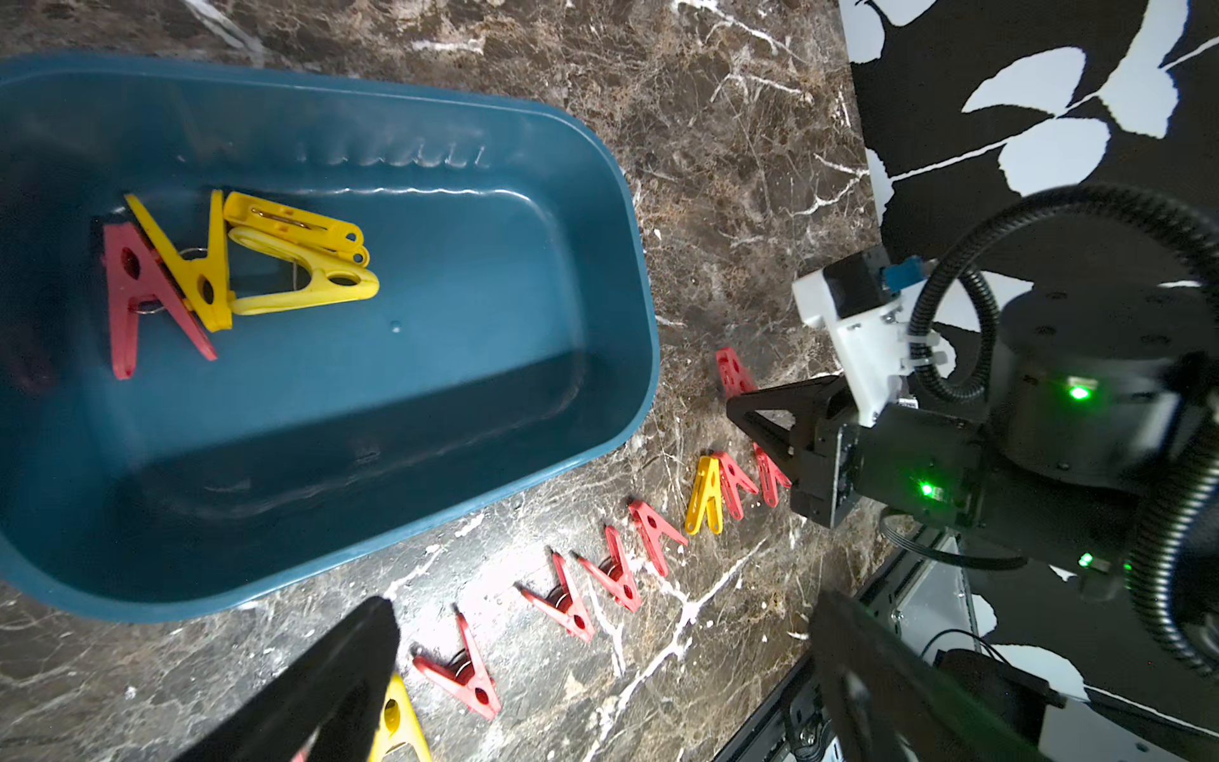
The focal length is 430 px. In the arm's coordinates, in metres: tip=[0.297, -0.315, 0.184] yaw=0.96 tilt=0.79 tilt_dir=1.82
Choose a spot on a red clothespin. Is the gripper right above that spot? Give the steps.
Red clothespin: pixel (141, 298)
Spot straight below the gripper: (468, 522)
Offset right in the picture ≈ -0.115 m
Offset up in the picture ≈ 0.086 m
Picture right, in the arm's axes = (cos(yaw), sin(yaw)) = (cos(0.96), sin(0.96)) = (0.574, 0.819)
Picture up, in the arm's axes = (-sin(yaw), cos(yaw)) = (-0.819, 0.574)
Move = offset right × picture right + offset up × picture up = -0.115 × (0.574, 0.819) + 0.086 × (-0.819, 0.574) = (-0.136, -0.045) m
Goal = tip + move = (0.297, -0.315) + (-0.136, -0.045) = (0.161, -0.360) m
Distance to move = √((-0.136)² + (-0.045)²) = 0.143 m
Lined up (within 0.02 m)? 0.143 ≥ 0.02, so no
